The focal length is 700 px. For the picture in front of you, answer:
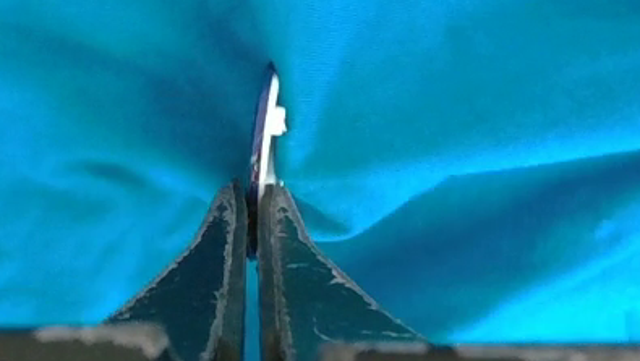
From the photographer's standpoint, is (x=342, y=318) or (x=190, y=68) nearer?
(x=342, y=318)

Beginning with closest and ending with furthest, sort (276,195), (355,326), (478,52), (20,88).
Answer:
(355,326), (276,195), (20,88), (478,52)

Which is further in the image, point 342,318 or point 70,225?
point 70,225

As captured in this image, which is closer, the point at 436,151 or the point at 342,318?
the point at 342,318

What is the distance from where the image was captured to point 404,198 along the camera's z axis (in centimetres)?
17.8

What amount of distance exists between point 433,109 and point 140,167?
7.3 cm

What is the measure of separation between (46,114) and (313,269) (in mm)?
92

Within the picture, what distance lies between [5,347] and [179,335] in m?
0.042

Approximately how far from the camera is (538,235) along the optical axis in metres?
0.193

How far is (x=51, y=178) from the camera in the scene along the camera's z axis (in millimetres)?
164

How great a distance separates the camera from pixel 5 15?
0.499ft

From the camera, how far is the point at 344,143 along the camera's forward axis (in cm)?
17.1

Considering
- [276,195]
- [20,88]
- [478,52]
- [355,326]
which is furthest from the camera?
[478,52]

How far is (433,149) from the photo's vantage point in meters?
0.172

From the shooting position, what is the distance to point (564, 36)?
0.181m

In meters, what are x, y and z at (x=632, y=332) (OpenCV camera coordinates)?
(0.101, 0.049, 0.241)

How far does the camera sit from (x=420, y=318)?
0.194m

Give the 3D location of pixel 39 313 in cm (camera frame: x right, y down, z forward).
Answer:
(-7.1, 3.3, 17.5)

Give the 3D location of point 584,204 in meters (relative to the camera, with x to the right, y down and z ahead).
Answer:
(0.069, 0.006, 0.193)

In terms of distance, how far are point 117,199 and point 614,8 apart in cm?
13.7

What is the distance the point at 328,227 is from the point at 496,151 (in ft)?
0.149

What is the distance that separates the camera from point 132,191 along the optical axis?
0.560 feet

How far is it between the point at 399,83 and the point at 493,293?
0.206ft
